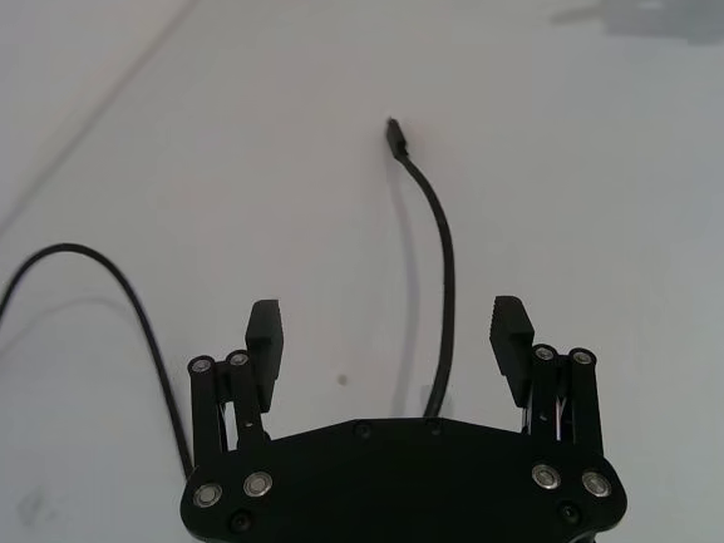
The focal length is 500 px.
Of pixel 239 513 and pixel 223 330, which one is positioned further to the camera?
pixel 223 330

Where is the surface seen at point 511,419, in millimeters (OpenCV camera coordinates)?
(66, 66, 218)

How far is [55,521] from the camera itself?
0.243m

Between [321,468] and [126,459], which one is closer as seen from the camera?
[321,468]

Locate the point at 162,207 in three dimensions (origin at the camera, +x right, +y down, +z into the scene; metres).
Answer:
(-0.132, -0.043, 0.328)

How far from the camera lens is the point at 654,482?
18.6 centimetres

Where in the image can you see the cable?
(446, 258)

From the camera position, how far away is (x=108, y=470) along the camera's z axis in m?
0.250

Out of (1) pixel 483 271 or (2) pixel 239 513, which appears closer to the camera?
(2) pixel 239 513

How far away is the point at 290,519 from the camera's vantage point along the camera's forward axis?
95mm

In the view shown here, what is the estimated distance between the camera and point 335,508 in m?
0.097

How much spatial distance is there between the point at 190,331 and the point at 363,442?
191 millimetres

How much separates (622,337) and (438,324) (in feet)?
0.275

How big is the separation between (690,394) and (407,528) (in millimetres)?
164

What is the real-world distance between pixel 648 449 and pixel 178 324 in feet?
0.777

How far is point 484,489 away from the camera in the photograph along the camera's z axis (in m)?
0.098

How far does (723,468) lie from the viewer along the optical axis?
0.184m

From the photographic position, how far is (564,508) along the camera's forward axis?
3.71 inches
